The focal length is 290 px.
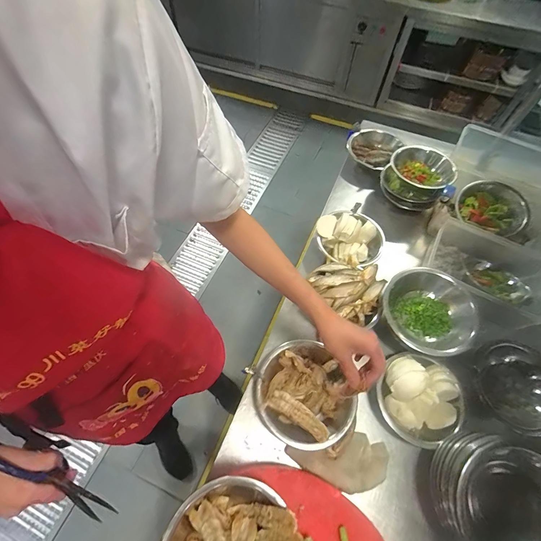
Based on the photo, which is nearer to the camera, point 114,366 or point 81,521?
point 114,366

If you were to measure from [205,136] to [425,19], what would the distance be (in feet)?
8.951

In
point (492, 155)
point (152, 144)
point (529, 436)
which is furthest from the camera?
point (492, 155)

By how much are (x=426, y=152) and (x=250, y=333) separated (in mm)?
1166

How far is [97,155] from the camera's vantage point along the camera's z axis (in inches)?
8.72

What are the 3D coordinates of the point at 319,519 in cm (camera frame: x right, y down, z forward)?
(8.3, 42.5, 48.7)

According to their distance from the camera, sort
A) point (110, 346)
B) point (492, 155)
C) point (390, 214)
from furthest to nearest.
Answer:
1. point (492, 155)
2. point (390, 214)
3. point (110, 346)

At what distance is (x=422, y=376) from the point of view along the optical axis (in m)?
0.608

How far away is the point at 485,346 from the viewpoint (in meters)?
0.698

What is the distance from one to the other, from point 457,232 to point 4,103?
0.989 meters

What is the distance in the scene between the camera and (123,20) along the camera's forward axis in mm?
184

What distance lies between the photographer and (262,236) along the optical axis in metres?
0.481

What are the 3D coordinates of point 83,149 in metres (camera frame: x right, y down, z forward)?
(-0.139, -0.090, 0.212)

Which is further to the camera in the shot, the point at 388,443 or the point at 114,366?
the point at 388,443

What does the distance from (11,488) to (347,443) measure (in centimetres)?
55.1

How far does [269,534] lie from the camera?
0.439m

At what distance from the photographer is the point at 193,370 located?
24.61 inches

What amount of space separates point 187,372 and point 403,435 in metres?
0.478

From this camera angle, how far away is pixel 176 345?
0.533m

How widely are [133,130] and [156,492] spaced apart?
1.544 meters

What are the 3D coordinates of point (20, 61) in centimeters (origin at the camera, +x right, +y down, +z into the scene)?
(-14.6, -12.2, 16.7)

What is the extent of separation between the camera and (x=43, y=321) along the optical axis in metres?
0.291
